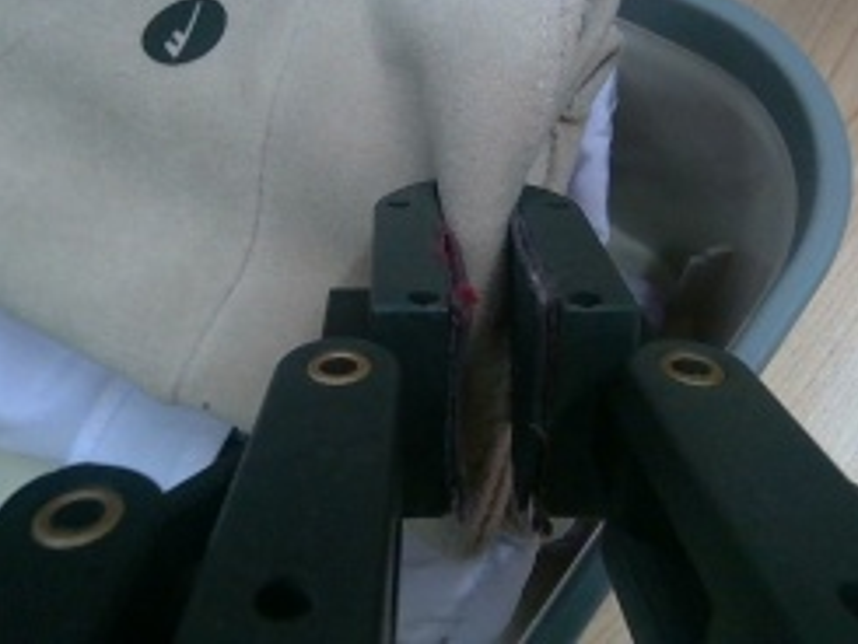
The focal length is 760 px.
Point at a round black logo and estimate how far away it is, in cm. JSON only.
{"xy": [183, 29], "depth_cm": 14.5}
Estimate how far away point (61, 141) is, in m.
0.146
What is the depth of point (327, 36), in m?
0.130
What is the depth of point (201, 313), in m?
0.129
